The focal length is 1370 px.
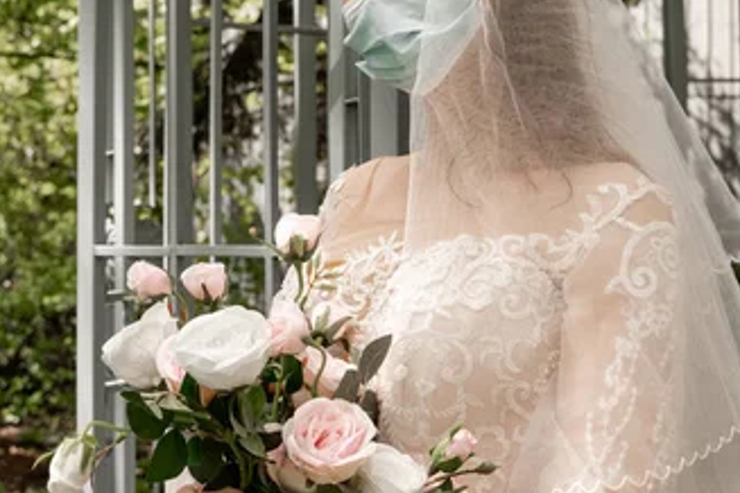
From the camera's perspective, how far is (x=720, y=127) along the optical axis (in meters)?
8.21

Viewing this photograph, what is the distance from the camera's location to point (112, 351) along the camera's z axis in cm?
131

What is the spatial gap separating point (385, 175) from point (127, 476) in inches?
50.7

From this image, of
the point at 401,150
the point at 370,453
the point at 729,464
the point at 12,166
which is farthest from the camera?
the point at 12,166

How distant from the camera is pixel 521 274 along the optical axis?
1.37 metres

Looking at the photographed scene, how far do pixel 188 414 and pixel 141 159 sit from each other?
4.85 metres

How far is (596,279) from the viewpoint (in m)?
1.30

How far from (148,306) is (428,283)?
32 centimetres

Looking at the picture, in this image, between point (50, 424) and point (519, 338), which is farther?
point (50, 424)

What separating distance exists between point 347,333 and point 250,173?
5.30m

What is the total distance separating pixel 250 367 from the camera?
3.98ft

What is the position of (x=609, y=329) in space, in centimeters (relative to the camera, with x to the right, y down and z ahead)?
(22, 8, 128)

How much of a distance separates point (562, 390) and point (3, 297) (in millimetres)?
6770

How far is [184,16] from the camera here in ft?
8.18

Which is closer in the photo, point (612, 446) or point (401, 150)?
point (612, 446)

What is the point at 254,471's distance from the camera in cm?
133

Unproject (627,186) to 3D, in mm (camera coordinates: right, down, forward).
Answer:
(258, -60, 1358)

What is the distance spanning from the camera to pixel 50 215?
304 inches

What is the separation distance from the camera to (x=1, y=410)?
8446 millimetres

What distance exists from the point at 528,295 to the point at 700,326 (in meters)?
0.18

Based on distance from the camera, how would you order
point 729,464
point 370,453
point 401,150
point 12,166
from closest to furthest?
point 370,453 → point 729,464 → point 401,150 → point 12,166

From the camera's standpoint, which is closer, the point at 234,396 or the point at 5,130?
the point at 234,396

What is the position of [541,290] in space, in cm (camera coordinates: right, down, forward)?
(17, 4, 136)
